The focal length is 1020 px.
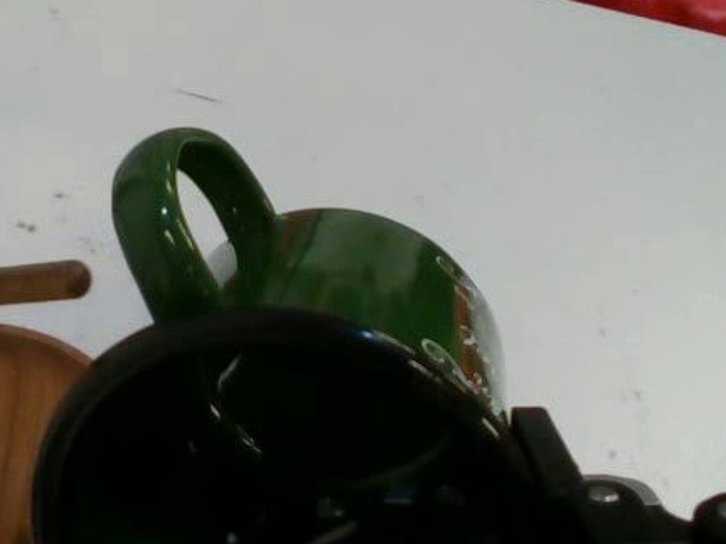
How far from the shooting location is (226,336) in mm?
146

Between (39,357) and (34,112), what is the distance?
6.39 inches

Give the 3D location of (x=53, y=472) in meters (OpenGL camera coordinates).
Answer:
(-0.049, -0.032, -0.160)

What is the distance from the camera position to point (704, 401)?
0.45m

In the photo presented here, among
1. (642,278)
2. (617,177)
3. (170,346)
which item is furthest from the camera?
(617,177)

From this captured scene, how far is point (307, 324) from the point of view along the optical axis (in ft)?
0.48

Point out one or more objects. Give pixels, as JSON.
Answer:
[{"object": "green mug", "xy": [352, 282]}]

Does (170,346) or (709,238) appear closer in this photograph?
(170,346)

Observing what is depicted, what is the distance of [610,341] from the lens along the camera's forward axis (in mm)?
462

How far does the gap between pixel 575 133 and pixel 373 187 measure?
12.0cm

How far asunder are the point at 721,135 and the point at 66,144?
34.5cm

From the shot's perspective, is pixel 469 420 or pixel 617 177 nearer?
pixel 469 420

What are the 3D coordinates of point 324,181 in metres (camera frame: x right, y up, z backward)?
(-0.019, 0.045, -0.507)

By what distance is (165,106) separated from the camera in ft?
1.74

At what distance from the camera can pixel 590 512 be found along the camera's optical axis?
13.5 centimetres

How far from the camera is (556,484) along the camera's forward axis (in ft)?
0.49

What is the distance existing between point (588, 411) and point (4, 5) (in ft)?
1.26

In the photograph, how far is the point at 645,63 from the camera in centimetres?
59.8
